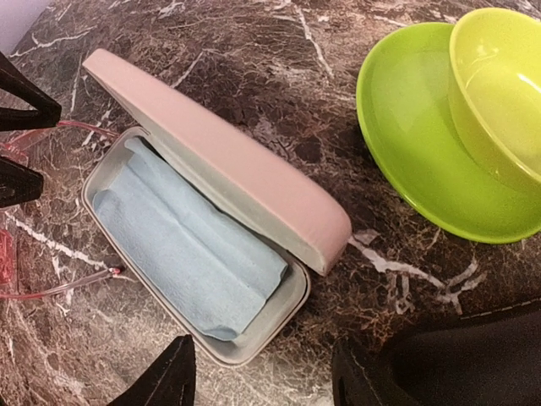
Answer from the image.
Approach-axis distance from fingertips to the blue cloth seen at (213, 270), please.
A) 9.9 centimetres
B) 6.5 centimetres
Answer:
B)
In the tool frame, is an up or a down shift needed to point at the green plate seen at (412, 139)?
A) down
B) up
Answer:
B)
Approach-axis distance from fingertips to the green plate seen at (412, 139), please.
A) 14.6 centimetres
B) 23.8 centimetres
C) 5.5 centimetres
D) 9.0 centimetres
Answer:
D)
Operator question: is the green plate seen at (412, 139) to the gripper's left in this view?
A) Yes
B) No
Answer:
B)
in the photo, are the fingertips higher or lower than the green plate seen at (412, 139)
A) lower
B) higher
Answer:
A)
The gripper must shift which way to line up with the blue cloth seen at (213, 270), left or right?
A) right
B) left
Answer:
B)
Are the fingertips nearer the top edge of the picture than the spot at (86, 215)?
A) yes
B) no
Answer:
B)
